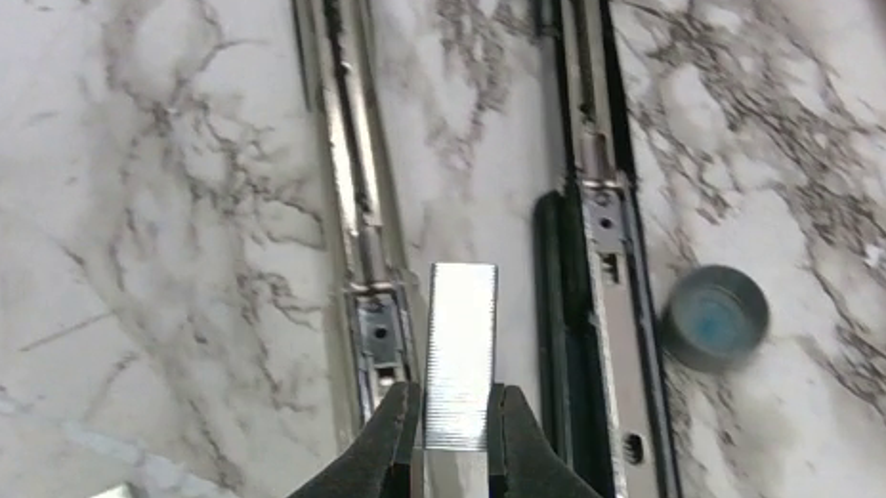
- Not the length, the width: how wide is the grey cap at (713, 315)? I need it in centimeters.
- Approx. 3.3 cm
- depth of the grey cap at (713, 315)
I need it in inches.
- Approx. 10.4 in
